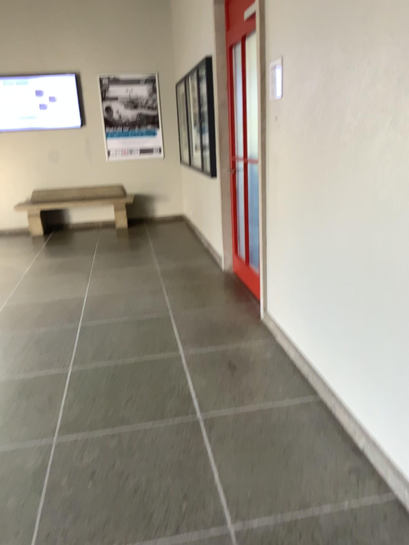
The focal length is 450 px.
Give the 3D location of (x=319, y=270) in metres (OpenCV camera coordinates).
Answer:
(0.57, 0.00, 2.26)

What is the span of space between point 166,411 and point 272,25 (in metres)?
2.19

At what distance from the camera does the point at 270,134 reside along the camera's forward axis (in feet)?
9.02

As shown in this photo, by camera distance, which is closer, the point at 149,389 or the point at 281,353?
the point at 149,389

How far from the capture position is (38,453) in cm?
206

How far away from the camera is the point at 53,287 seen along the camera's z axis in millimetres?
4273

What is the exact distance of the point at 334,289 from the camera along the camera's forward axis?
2.11 meters

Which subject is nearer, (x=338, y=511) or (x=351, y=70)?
(x=338, y=511)

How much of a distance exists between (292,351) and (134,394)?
99cm

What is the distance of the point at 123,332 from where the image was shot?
10.7 ft

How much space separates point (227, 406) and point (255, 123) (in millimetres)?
2058

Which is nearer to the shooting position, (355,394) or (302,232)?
(355,394)

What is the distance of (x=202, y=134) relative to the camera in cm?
470

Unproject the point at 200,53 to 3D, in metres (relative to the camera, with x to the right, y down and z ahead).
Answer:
(-0.05, -2.11, 4.38)

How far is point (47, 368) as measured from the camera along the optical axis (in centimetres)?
280

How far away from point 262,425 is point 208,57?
130 inches

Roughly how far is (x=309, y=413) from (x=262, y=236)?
1245 mm

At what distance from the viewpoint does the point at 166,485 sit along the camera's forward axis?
1825 millimetres

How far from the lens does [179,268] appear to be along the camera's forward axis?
4.62 meters

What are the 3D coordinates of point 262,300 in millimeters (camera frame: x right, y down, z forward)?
(404, 209, 3223)

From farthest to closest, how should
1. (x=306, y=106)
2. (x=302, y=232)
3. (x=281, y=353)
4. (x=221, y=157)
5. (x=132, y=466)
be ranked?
(x=221, y=157), (x=281, y=353), (x=302, y=232), (x=306, y=106), (x=132, y=466)

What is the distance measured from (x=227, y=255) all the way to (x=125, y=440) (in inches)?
97.2

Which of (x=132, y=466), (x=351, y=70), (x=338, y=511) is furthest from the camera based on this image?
(x=132, y=466)
